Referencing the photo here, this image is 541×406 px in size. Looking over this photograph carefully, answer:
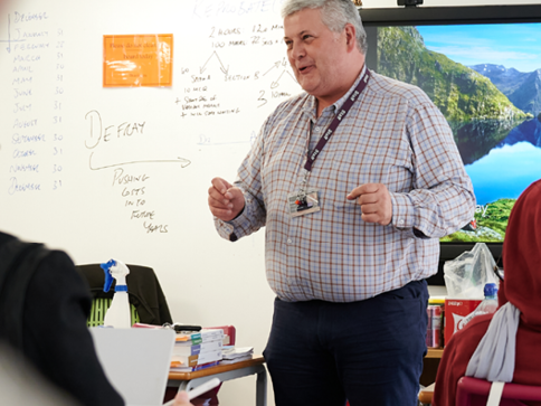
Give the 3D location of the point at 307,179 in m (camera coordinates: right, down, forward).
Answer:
(0.08, -0.05, 2.03)

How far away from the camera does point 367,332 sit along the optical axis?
1951 millimetres

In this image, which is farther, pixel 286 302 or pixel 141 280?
pixel 141 280

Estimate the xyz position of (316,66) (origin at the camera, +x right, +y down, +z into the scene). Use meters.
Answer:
(0.10, -0.30, 2.07)

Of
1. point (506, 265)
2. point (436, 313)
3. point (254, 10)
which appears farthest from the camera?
point (254, 10)

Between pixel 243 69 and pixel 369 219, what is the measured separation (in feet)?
7.46

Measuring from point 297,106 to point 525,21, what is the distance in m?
1.74

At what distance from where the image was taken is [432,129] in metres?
2.06

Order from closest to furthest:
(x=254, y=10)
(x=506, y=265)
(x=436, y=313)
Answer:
1. (x=506, y=265)
2. (x=436, y=313)
3. (x=254, y=10)

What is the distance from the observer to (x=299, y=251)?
2.01 metres

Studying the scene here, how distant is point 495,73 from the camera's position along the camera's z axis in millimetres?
3615

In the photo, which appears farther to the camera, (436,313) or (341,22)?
(436,313)

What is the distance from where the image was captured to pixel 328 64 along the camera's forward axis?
6.74ft

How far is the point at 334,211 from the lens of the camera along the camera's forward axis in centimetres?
199

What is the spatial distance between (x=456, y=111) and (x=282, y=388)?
1.92 m

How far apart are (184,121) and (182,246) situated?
1.71ft

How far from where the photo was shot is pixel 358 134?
2.03 m

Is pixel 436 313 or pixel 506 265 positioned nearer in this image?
pixel 506 265

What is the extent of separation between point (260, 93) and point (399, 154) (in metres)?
1.97

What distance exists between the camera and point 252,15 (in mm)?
3980

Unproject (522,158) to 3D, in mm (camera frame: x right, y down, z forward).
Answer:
(984, -175, 3600)

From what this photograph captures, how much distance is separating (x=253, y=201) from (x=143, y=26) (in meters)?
2.10

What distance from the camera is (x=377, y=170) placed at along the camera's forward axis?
1.99 metres
